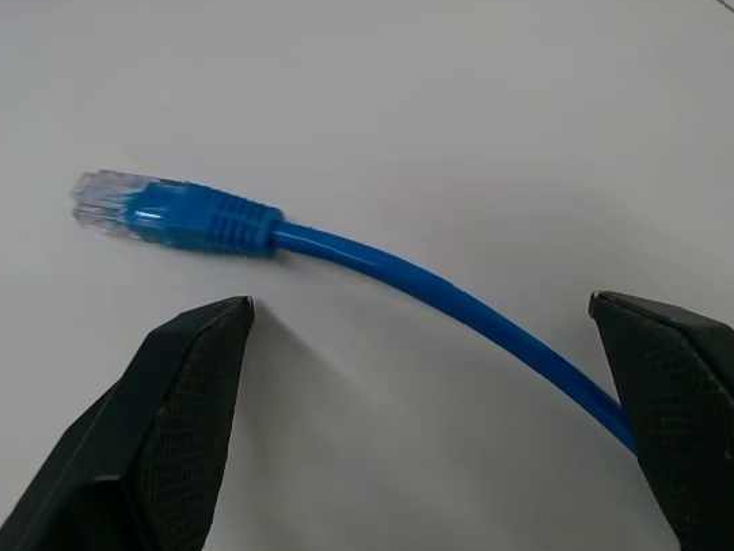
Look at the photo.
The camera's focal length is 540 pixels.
What distance separates the spot at (327, 455) from the camera?
a: 10.0 cm
b: 5.1 cm
Answer: a: 10.0 cm
Give me the range from the camera to the spot at (687, 335).
a: 3.7 cm
b: 1.9 cm
c: 13.9 cm
d: 7.1 cm
Answer: d: 7.1 cm
Tell me the distance between the spot at (114, 410) and the spot at (687, 335).
a: 31.8 cm
b: 19.5 cm
c: 12.0 cm
d: 7.4 cm
Answer: d: 7.4 cm
What distance separates the spot at (634, 391) from the camera?
a: 16.2 cm
b: 8.5 cm
c: 4.4 cm
Answer: b: 8.5 cm
What's the depth to the spot at (197, 182)?
a: 50.2 cm
b: 11.6 cm
c: 24.2 cm
d: 5.6 cm
Answer: b: 11.6 cm
How far back from the lens is the spot at (586, 430)?
a: 10.0 cm
b: 20.7 cm
Answer: a: 10.0 cm
how far is the spot at (327, 455) from the spot at (634, 391) in real life
a: 2.9 cm
b: 5.4 cm
c: 10.4 cm
Answer: b: 5.4 cm
Depth of the spot at (631, 386) from the viewer?
a: 41.1 cm
b: 8.6 cm
c: 18.8 cm
d: 3.9 cm
Answer: b: 8.6 cm
